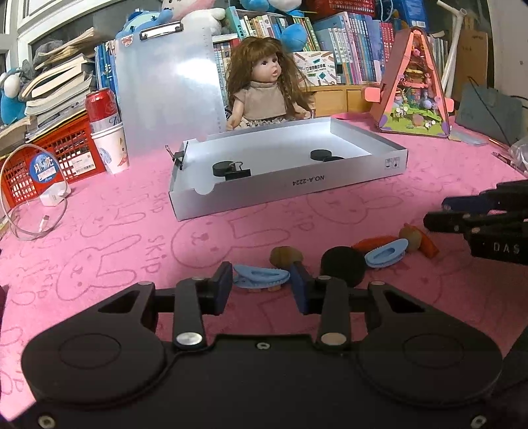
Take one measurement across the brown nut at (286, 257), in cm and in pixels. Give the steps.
True size ≈ 2.5 cm
Edges: (270, 255), (303, 260)
Size in pixels = √((303 - 270)² + (260 - 255)²) = 33 px
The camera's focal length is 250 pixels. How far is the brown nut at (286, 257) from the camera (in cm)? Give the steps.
Depth = focal length × true size / size in pixels = 250 × 2.5 / 33 = 18.9 cm
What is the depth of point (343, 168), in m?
0.272
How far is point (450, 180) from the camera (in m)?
0.275
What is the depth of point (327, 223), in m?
0.229
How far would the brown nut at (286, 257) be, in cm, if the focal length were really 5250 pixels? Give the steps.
Depth = focal length × true size / size in pixels = 5250 × 2.5 / 33 = 397.7 cm
